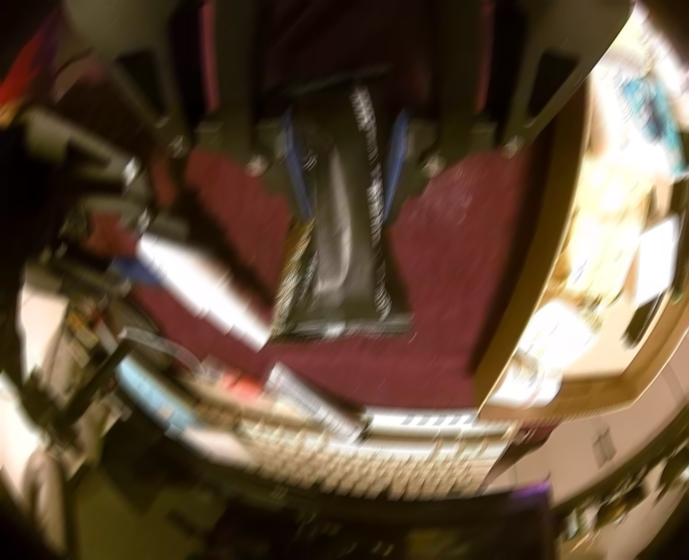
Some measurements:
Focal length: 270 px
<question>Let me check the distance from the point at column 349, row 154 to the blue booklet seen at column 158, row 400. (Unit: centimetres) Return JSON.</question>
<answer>{"result_cm": 35}</answer>
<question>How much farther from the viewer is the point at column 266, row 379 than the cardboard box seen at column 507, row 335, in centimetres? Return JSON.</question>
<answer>{"result_cm": 10}</answer>
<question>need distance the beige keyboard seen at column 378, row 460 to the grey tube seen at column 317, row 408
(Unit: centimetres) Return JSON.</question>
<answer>{"result_cm": 9}</answer>
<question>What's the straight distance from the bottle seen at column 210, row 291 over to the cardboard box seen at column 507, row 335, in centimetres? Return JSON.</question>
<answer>{"result_cm": 17}</answer>
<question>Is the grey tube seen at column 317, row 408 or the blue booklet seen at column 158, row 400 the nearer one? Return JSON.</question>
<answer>{"result": "grey tube"}</answer>
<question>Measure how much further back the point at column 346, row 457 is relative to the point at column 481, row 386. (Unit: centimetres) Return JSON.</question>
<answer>{"result_cm": 8}</answer>
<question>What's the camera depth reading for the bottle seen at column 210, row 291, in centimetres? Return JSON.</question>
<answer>{"result_cm": 13}</answer>
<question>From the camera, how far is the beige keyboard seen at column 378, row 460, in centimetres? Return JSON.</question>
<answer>{"result_cm": 22}</answer>
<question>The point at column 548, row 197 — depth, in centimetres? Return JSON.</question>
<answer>{"result_cm": 10}</answer>
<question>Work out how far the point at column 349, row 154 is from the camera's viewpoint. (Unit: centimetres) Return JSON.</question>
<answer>{"result_cm": 9}</answer>
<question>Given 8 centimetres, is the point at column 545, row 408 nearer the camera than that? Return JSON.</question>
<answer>{"result": false}</answer>
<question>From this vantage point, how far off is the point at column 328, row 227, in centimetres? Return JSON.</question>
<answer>{"result_cm": 10}</answer>
